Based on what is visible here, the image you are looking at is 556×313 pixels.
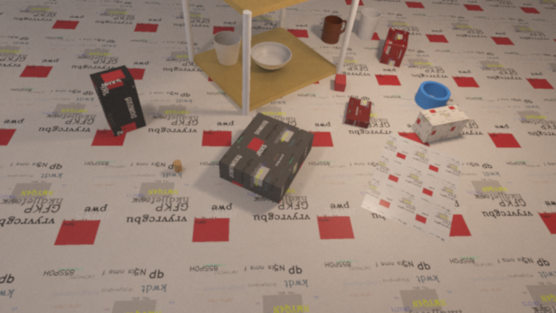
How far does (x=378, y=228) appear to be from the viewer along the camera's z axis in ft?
2.759

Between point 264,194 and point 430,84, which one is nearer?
point 264,194

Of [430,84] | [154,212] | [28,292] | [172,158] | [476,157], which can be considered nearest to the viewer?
[28,292]

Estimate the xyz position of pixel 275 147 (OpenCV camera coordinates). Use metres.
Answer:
(-0.007, -0.023, 0.900)

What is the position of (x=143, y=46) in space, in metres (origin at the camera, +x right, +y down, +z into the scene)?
(-0.470, -0.381, 1.252)

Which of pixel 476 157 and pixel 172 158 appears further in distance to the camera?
pixel 476 157

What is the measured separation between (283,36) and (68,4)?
85.5 cm

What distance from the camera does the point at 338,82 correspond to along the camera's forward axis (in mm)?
1153

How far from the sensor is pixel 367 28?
1.354 m

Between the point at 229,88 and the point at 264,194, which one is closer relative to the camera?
the point at 264,194

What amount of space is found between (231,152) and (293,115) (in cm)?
27.8

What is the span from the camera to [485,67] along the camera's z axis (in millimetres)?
1337

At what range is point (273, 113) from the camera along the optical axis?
1076 millimetres

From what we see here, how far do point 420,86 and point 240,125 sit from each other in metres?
0.587

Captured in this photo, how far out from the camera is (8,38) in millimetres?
1224

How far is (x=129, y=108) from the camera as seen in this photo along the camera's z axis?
93.1 cm

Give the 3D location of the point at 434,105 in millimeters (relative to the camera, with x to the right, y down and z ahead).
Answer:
(487, -160, 1122)

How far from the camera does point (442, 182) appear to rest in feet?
3.113

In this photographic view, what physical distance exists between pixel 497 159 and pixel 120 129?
3.439 ft

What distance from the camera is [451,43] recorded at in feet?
4.697

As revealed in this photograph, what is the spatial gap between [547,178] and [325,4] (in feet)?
3.527

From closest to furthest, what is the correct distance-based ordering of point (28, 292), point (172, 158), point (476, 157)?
point (28, 292) < point (172, 158) < point (476, 157)

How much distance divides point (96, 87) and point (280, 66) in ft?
1.822
